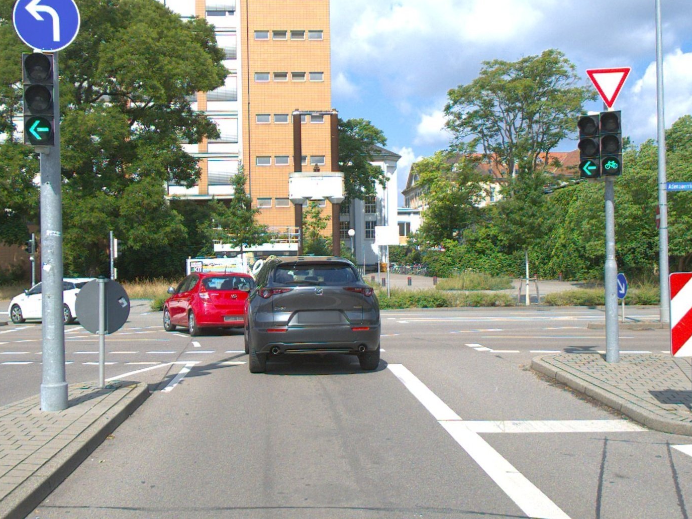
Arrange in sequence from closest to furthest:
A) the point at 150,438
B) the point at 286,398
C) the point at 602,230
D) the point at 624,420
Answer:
the point at 150,438, the point at 624,420, the point at 286,398, the point at 602,230

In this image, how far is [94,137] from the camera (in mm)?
44047

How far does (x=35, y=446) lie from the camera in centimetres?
608

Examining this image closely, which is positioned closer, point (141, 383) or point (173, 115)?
point (141, 383)

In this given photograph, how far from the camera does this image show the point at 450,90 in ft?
205

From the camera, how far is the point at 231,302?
18.4m

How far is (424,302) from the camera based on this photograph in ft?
110

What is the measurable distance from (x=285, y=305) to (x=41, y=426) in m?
3.96

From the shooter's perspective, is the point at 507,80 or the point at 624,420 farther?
the point at 507,80

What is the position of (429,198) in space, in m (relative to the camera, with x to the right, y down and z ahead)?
(7.42, -5.17, 72.09)

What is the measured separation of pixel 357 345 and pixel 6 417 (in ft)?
14.9

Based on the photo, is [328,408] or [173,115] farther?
[173,115]

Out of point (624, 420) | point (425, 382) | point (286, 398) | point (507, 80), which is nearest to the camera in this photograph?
point (624, 420)

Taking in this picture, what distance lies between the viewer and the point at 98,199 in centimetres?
4497

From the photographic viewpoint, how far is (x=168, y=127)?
1925 inches

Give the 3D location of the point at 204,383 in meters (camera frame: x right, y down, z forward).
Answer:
(-1.75, 1.47, 9.99)

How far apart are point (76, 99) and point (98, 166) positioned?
5.91 metres

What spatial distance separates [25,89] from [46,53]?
40.6 meters

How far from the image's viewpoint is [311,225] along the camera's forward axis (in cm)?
6115

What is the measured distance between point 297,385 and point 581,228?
3695 centimetres

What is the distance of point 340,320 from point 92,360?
4805 mm

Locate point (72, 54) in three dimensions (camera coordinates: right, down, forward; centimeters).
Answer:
(-256, -182, 747)

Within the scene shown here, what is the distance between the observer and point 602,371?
9.92 meters
